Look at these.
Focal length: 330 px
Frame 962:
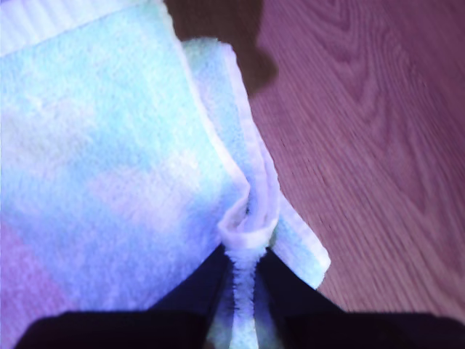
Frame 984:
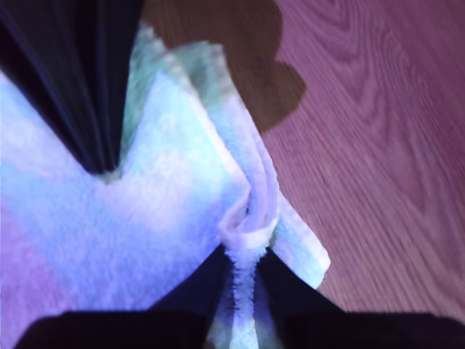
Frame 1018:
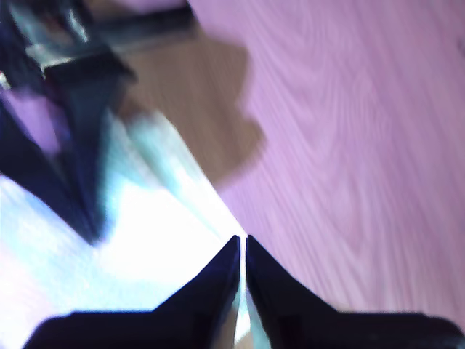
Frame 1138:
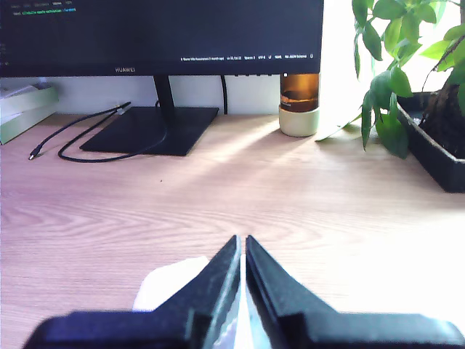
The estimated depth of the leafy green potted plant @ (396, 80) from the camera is 420 mm.
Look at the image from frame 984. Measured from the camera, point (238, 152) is 155 mm away.
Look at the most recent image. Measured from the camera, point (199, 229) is 339 mm away.
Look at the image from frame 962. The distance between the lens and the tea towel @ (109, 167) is 138 mm.
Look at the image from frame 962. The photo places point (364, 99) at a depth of 204 mm.
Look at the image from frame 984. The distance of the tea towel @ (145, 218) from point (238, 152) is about 52 mm.
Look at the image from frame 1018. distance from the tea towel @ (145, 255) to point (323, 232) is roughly 110 mm
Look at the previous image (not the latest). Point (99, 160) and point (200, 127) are 80 mm apart.
